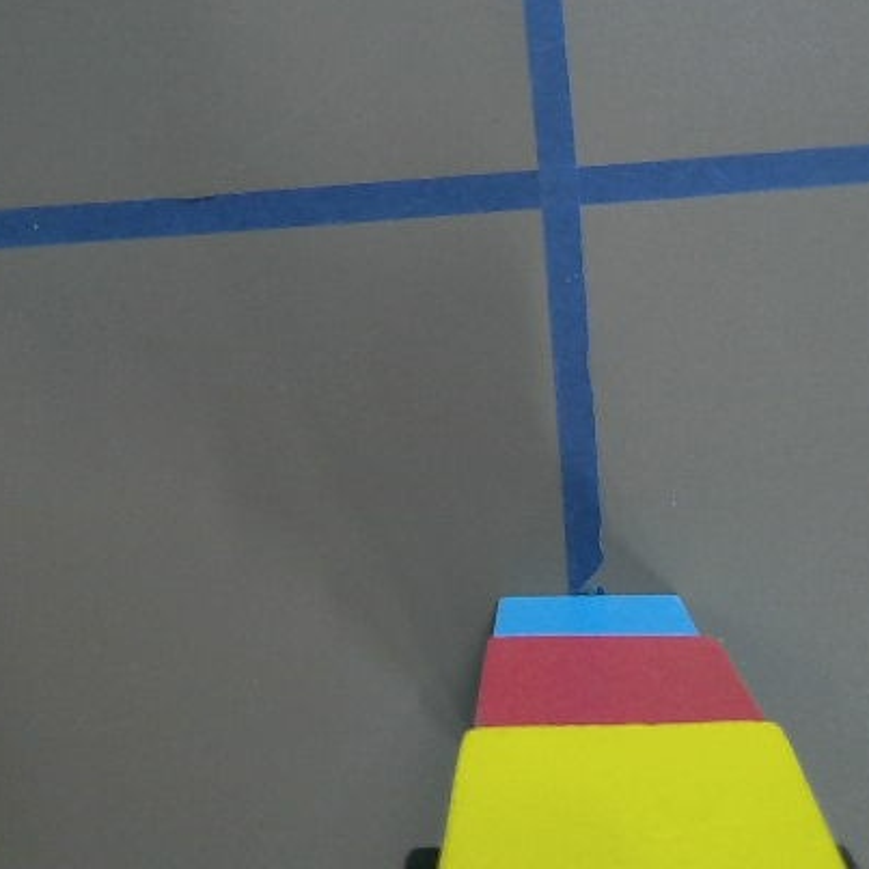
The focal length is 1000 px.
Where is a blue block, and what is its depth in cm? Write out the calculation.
Position in the image: (525, 615)
Edges: (496, 617), (688, 614)
Apparent size = √((688 − 496)² + (617 − 614)²) = 192 px
Actual size ≈ 4.7 cm
Distance = focal length × actual size ÷ apparent size = 1000 × 4.7 ÷ 192 = 24.5 cm
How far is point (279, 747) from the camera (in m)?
0.27
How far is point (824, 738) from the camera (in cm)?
26.6
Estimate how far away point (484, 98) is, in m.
0.26
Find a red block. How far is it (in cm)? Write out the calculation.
Position in the image: (591, 680)
Edges: (481, 682), (740, 678)
Apparent size = √((740 − 481)² + (682 − 678)²) = 259 px
Actual size ≈ 4.9 cm
Distance = focal length × actual size ÷ apparent size = 1000 × 4.9 ÷ 259 = 18.9 cm
